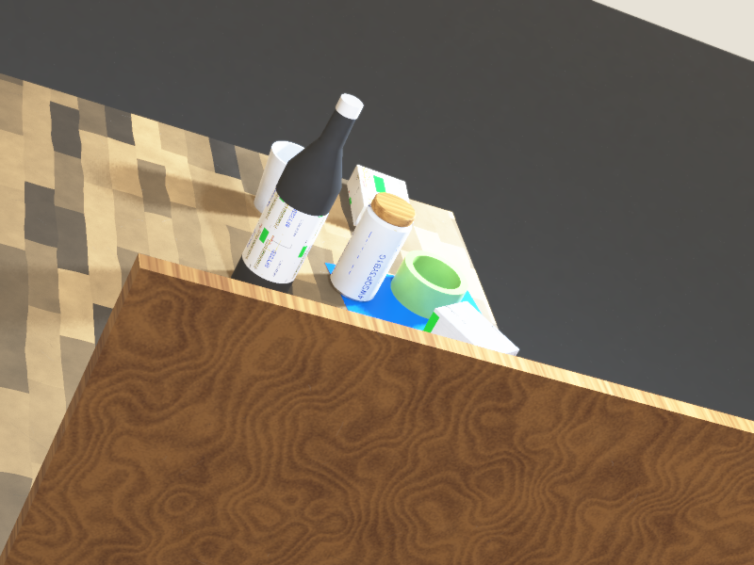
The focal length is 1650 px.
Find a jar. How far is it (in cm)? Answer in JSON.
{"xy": [373, 247], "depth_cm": 220.9}
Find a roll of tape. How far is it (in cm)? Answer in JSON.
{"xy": [428, 282], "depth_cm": 229.1}
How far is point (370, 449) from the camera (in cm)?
142.8
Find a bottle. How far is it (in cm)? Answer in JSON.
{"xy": [298, 205], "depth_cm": 206.8}
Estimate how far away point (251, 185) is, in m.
2.396
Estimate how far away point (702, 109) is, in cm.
662.5
